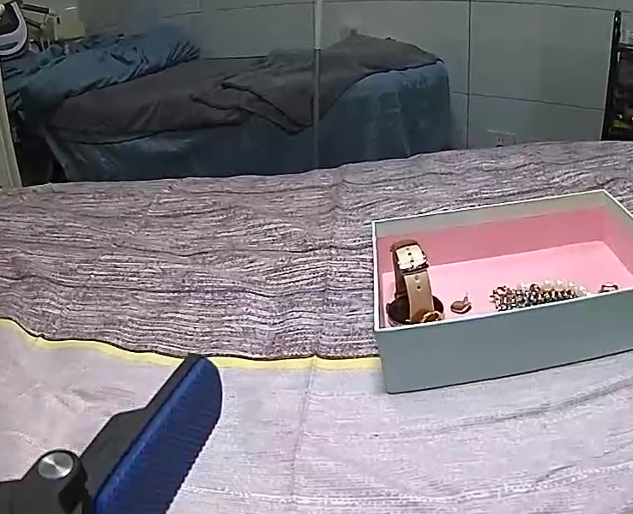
[request] For my depth test, please say which of the surface at (344, 409) and the surface at (384, 272) is the farther object. Answer in a sentence.
[reply] As for the surface at (344, 409) and the surface at (384, 272), the farther away is the surface at (384, 272).
[request] Can you measure the surface at (60, 57) to the surface at (101, 257) in cm? Answer in a sentence.
[reply] In the real scene, the surface at (60, 57) and the surface at (101, 257) are separated by 154.2 centimetres, point to point.
[request] Let me know the depth of the surface at (60, 57). (Unit: cm) Answer in a sentence.
[reply] Relative to the camera, the surface at (60, 57) sits at a depth of 167.5 centimetres.
[request] Now determine: the surface at (129, 475) or the surface at (272, 441), which is farther from the camera? Answer in a sentence.
[reply] Of the surface at (129, 475) and the surface at (272, 441), the camera is farther from the surface at (272, 441).
[request] Give the depth of the surface at (101, 257) relative to the camera. (Unit: cm) Answer in a sentence.
[reply] Measured from the camera, the surface at (101, 257) is 51.8 centimetres away.
[request] Camera distance of the surface at (478, 350) in cm? Answer in a sentence.
[reply] The surface at (478, 350) sits 29.5 centimetres from the camera.
